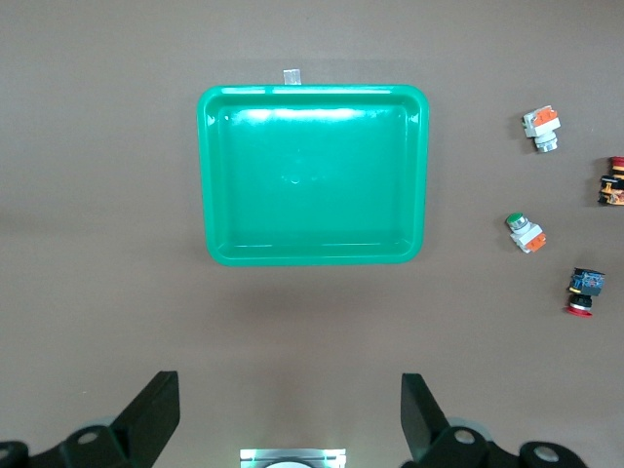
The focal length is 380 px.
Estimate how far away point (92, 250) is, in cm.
60.4
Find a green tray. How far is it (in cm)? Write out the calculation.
Pixel: (312, 97)
Endpoints: (201, 175), (426, 175)
Apparent size = 426 - 201 = 225 px
Real size ~ 33.4 cm
Distance = focal length * real size / apparent size = 380 * 33.4 / 225 = 56.4 cm
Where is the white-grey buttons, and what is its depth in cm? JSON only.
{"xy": [525, 232], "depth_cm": 60.1}
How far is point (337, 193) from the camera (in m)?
0.60
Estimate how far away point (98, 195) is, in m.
0.58
